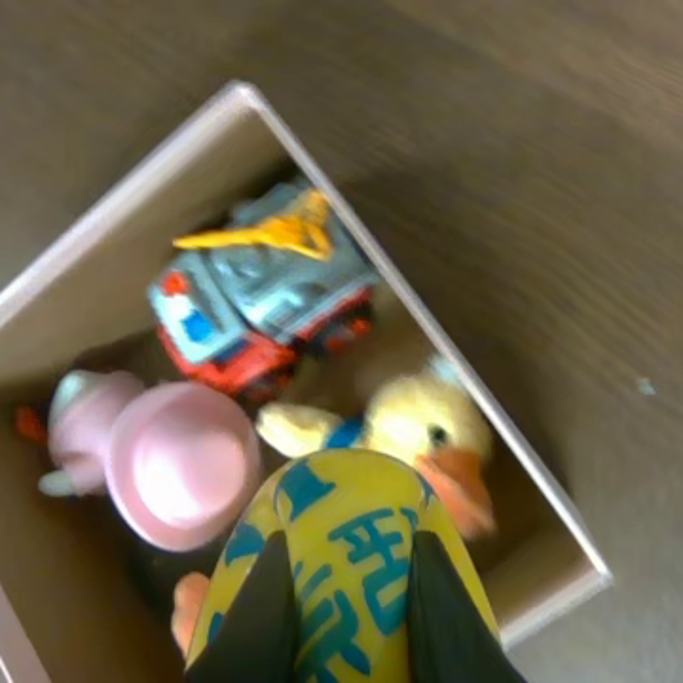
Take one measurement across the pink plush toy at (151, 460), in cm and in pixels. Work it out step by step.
True size ≈ 5.9 cm
Endpoints: (140, 535), (164, 383)
Size in the image = sqrt((164 - 140)^2 + (535 - 383)^2) = 154 px
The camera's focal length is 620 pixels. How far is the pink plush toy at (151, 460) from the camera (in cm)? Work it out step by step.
Depth = focal length * true size / size in the image = 620 * 5.9 / 154 = 23.8 cm
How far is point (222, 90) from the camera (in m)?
0.323
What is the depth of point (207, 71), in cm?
32.6
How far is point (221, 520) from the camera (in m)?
0.249
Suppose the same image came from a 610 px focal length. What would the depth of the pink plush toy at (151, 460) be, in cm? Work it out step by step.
Depth = focal length * true size / size in the image = 610 * 5.9 / 154 = 23.4 cm
